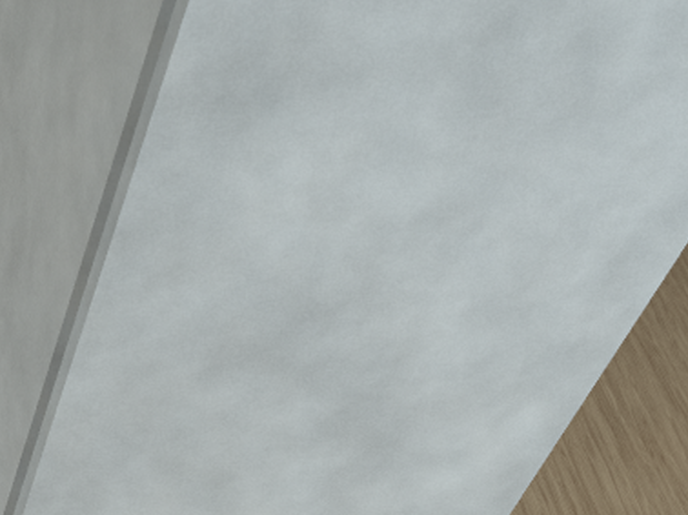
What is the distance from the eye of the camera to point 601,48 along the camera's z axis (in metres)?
0.41

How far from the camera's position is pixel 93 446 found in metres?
0.45

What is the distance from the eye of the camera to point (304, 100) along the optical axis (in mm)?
385

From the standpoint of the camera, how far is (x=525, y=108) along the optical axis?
16.33 inches

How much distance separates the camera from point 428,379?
48.5cm

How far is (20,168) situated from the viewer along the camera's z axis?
1.526 feet

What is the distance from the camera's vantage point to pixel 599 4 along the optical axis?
0.40m
